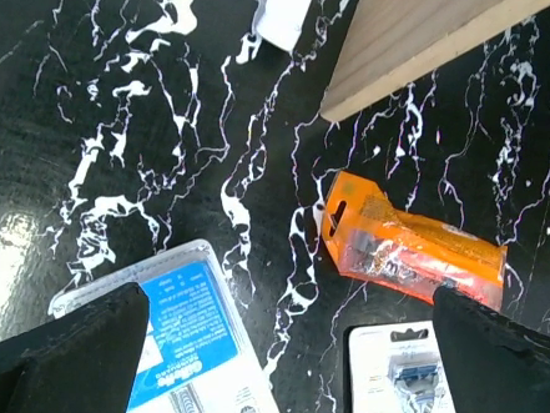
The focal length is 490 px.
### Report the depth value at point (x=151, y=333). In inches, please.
12 in

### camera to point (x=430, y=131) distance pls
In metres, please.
0.40 m

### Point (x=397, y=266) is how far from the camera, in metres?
0.35 m

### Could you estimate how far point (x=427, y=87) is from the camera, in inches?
16 in

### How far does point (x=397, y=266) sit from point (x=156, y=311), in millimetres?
171 mm

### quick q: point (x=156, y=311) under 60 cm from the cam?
Yes

